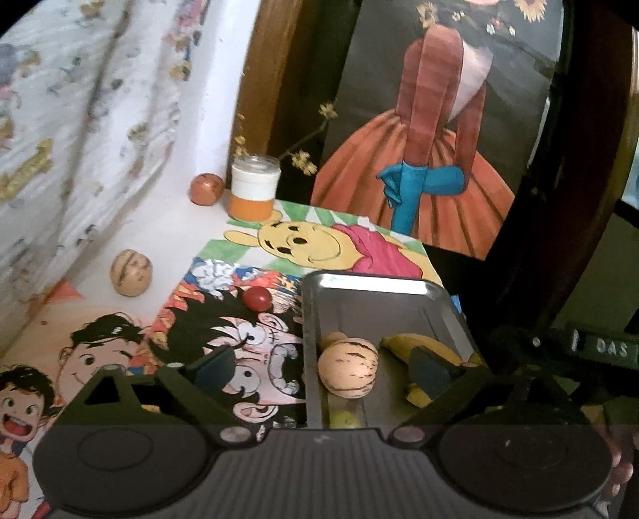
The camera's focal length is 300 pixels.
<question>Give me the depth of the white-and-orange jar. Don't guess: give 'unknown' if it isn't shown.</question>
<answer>471 mm</answer>
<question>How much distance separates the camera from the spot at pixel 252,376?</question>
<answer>249 mm</answer>
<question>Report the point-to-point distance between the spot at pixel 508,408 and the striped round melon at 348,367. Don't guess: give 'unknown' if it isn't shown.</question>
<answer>173 mm</answer>
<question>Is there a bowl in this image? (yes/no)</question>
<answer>no</answer>
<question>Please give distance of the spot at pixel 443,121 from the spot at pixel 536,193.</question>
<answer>396 mm</answer>
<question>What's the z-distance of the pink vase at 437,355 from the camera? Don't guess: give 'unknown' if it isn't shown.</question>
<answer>unknown</answer>
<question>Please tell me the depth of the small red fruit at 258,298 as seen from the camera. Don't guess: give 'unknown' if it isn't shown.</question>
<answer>314 mm</answer>
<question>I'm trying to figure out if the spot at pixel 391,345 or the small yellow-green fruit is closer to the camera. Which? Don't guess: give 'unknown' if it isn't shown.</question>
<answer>the small yellow-green fruit</answer>
